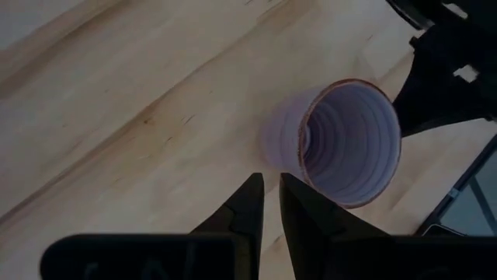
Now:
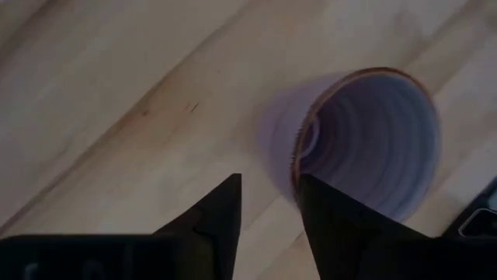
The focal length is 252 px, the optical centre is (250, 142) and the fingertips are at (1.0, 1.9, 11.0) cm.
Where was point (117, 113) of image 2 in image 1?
[122, 120]
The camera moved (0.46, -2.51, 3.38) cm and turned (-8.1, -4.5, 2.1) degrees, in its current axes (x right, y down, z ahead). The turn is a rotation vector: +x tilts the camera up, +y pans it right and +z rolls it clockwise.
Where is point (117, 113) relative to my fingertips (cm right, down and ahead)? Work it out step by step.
Same point in image 1: (122, 120)
Lens distortion: small
Without the rotation = (122, 120) rotated by (8.1, 4.5, -2.1) degrees = (142, 89)
Shift in x = 142 - 117 = 25 px
Pixels from centre = 142 - 250 = -108 px
Depth = (focal length · move right - pixels from centre · move ahead) / shift = (252 · 0.46 - (-108) · 3.38) / 25 = (115.92 - (-365.04)) / 25 = 480.96 / 25 = 19.2 cm
Right of the camera = (x - centre x) · depth / focal length = (117 - 250) · 19.2 / 252 = -10.1 cm
Down from the camera = (y - centre y) · depth / focal length = (113 - 142) · 19.2 / 252 = -2.2 cm
Offset = (right, down, depth) - fingertips = (-10.1, -2.2, 19.2) - (1.0, 1.9, 11.0) = (-11.1, -4.1, 8.2) cm
Is that point where the fingertips would close? no
